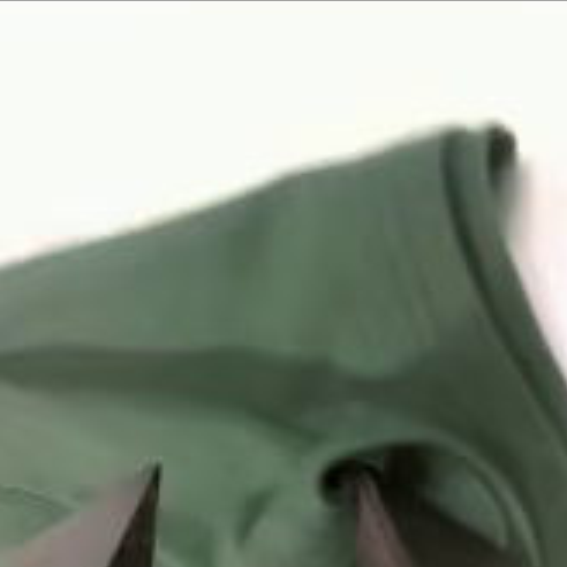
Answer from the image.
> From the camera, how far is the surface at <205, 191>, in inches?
around 10.2in
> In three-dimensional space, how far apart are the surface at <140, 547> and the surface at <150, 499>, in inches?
around 0.4in
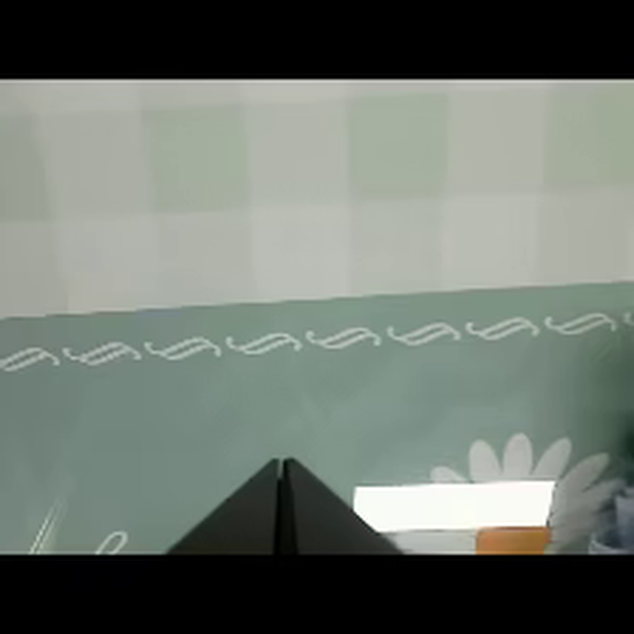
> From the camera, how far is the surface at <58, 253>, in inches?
around 11.3in
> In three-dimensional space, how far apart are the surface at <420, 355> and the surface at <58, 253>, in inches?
around 6.9in
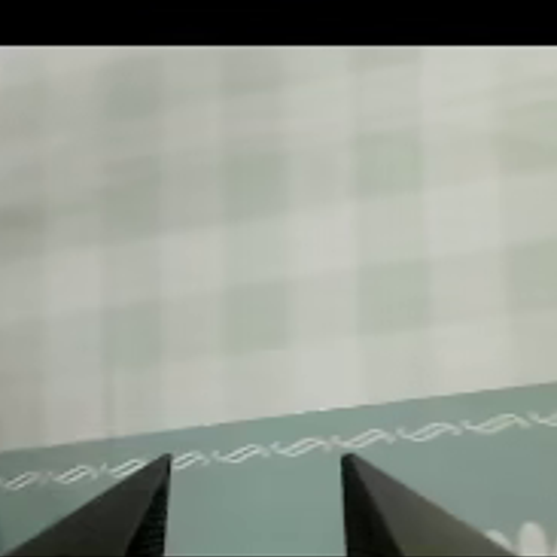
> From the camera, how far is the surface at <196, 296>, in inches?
around 17.2in
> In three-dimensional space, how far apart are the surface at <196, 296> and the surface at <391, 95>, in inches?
around 6.8in
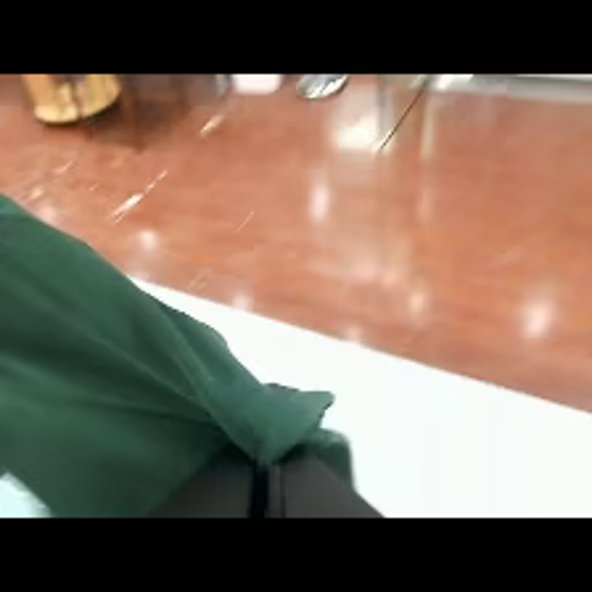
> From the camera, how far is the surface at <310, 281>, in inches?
around 37.5in
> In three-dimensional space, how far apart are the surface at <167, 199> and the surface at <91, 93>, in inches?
around 16.9in
